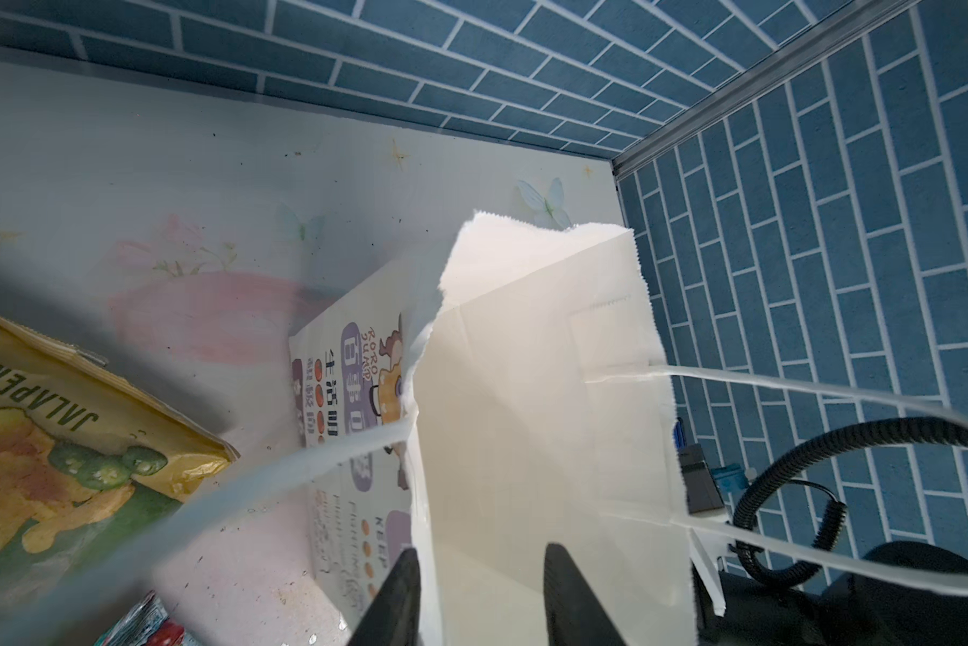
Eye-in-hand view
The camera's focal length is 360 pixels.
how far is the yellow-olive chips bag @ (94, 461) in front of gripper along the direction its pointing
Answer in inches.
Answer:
4.0in
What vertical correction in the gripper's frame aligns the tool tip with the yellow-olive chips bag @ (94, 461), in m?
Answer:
down 0.059m
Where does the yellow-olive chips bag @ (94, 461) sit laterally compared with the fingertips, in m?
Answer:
left 0.223m
